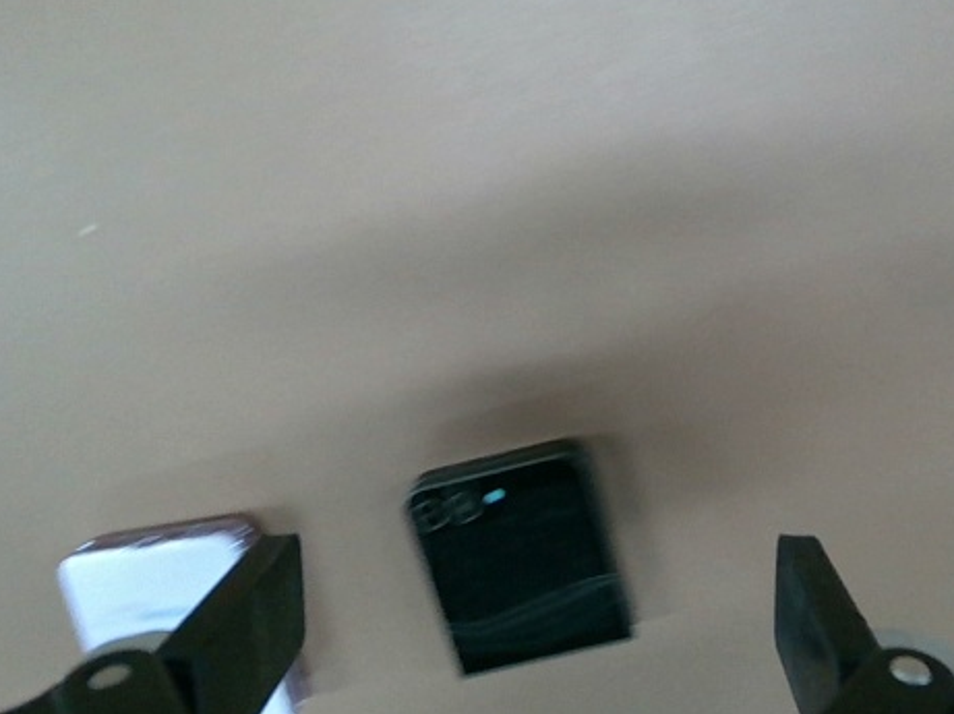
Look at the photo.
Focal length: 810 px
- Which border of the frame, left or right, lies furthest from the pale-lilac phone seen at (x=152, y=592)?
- Right
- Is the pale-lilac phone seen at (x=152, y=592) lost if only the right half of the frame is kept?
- Yes
